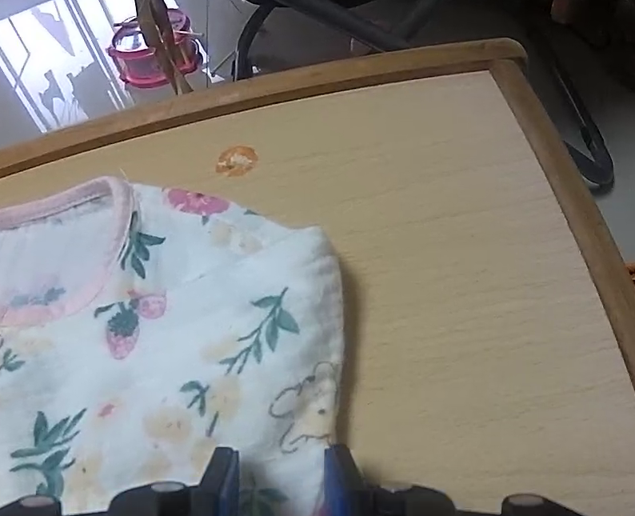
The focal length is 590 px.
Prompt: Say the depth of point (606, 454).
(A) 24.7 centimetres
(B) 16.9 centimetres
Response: B

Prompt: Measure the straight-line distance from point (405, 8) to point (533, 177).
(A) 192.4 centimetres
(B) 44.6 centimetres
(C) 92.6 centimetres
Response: B

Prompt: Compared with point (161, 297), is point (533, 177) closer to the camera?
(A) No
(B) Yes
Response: A

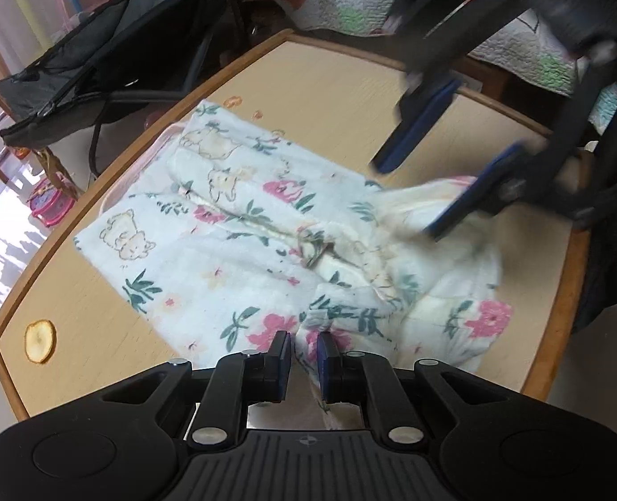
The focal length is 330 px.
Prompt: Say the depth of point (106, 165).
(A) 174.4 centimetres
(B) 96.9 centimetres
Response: B

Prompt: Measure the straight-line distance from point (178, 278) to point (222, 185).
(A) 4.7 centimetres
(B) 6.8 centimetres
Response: B

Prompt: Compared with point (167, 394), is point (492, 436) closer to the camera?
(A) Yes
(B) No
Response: A

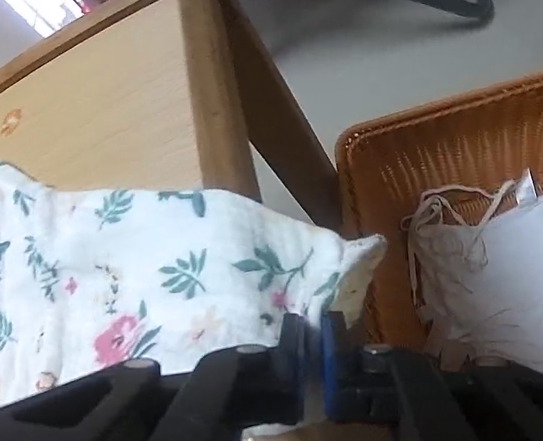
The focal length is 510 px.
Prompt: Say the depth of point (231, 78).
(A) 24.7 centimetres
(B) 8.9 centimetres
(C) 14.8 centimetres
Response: A

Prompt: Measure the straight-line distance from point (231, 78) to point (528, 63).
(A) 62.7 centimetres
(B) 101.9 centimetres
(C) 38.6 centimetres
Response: A

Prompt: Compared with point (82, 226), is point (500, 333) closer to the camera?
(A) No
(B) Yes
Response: A

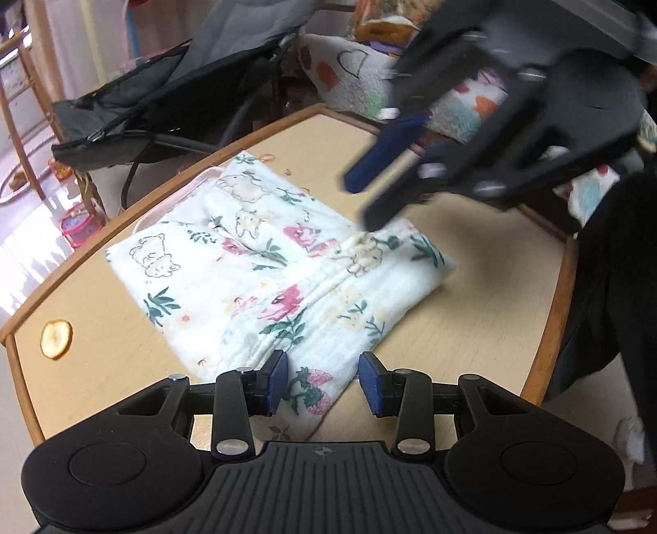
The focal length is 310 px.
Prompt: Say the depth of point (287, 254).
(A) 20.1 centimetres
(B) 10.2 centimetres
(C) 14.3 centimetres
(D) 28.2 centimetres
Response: A

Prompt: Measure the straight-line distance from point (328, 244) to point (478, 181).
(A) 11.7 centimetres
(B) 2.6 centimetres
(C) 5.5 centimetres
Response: A

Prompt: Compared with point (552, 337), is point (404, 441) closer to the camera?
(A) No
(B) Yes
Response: B

